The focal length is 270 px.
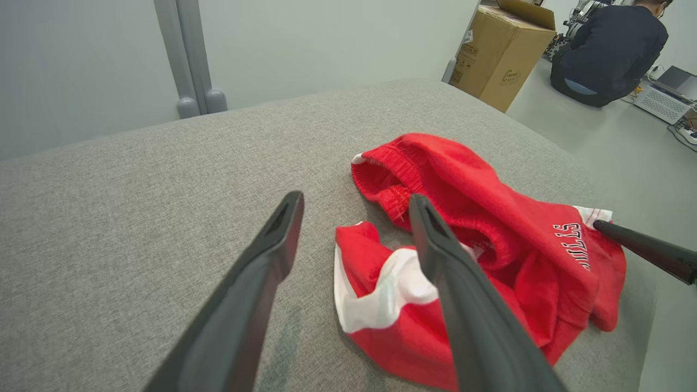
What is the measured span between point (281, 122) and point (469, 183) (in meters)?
0.202

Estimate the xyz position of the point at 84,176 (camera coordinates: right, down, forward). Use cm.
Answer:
(-20.1, -0.7, 18.9)

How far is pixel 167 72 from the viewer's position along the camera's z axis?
18.45 inches

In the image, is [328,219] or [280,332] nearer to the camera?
[280,332]

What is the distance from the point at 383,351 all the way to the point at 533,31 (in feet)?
3.734

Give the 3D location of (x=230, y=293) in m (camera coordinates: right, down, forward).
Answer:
(-0.030, 0.027, 0.066)

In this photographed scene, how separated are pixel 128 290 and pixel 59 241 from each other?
0.061 metres

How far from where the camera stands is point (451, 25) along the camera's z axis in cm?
84.2

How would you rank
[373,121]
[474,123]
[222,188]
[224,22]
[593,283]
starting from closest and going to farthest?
[593,283]
[222,188]
[373,121]
[474,123]
[224,22]

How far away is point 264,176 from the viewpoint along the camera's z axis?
22.3 cm

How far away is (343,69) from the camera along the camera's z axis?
2.305 feet

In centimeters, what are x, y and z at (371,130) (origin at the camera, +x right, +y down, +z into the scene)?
(2.6, -6.6, 30.7)

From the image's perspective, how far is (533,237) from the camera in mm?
151

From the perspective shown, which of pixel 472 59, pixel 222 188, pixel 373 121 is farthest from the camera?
pixel 472 59

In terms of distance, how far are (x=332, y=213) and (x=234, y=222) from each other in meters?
0.073

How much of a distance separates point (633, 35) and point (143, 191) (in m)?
2.100

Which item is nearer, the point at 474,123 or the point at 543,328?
the point at 543,328

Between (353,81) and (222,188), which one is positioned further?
(353,81)

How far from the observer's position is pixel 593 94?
145.5 cm

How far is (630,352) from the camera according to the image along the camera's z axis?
0.190 meters

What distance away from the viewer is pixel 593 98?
147.3cm

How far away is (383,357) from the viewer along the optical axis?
0.449ft

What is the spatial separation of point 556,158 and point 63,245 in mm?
514
